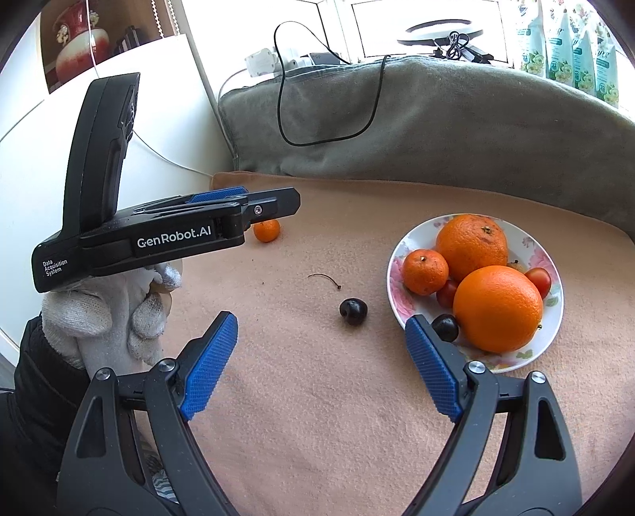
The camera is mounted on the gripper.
| the spot at pixel (256, 418) camera depth | 16 centimetres |
| the spot at pixel (174, 258) vs the spot at pixel (493, 297) nearer camera | the spot at pixel (174, 258) |
| sensor-to-spot at pixel (437, 93) distance | 22 centimetres |
| point-to-point distance the spot at pixel (437, 93)–the spot at pixel (174, 258) | 30 centimetres |
| the spot at pixel (513, 232) distance from viewpoint | 20 centimetres |
| which nearer the spot at pixel (126, 285) vs the spot at pixel (424, 419) | the spot at pixel (126, 285) |
| true distance the spot at pixel (513, 232) to the spot at pixel (493, 297) | 13 centimetres |
